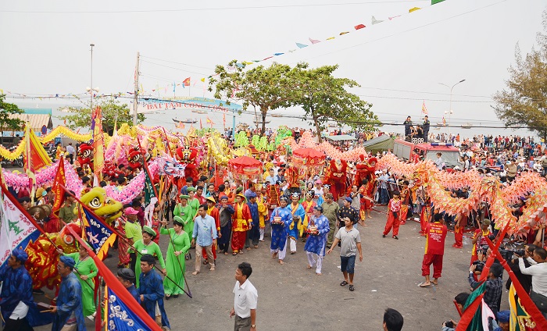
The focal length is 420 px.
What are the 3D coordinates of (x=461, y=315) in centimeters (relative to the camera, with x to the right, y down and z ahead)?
(237, 190, 534)

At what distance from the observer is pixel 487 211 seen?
12320 millimetres

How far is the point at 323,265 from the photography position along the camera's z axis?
30.7 feet

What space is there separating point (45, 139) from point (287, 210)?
1242cm

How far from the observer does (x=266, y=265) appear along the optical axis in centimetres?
925

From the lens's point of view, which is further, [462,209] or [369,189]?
[369,189]

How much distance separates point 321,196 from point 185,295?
17.5ft

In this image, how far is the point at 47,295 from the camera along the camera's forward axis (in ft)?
23.7

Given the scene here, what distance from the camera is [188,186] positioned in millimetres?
11656

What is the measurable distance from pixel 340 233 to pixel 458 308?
2763 millimetres

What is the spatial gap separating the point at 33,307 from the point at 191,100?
24866 mm

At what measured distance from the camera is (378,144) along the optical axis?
85.2 ft

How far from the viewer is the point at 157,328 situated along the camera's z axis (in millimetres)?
3674

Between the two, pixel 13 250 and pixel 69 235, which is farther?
pixel 69 235

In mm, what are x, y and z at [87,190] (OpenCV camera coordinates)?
(-3850, 511, 8789)

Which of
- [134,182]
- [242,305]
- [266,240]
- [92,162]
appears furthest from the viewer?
[92,162]

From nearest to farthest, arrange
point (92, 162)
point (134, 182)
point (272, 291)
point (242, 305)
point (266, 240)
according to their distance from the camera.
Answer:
point (242, 305)
point (272, 291)
point (134, 182)
point (266, 240)
point (92, 162)

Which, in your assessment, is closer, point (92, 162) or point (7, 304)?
point (7, 304)

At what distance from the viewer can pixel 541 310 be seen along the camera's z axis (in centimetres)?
581

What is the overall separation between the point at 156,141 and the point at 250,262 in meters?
9.40

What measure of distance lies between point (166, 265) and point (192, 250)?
95.0 inches

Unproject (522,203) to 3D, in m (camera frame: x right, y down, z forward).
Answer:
(6.68, 1.02, 11.38)

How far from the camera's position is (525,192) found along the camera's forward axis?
11180 mm
